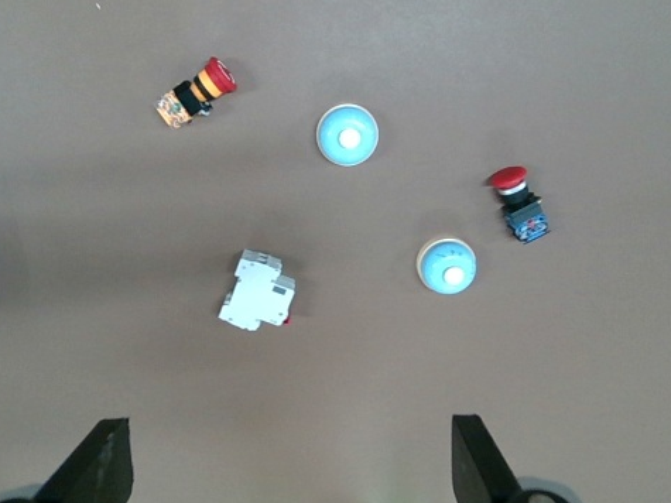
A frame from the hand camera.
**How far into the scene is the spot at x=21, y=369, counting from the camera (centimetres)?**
Approximately 63.5 cm.

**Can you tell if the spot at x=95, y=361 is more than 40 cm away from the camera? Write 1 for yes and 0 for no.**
1

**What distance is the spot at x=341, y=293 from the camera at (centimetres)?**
Approximately 62.4 cm.

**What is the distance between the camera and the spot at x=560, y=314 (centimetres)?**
Approximately 64.3 cm.

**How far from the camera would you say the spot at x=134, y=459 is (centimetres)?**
Approximately 68.0 cm.

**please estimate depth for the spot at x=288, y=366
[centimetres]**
Approximately 65.0 cm.

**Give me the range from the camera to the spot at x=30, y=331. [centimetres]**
Approximately 62.2 cm.

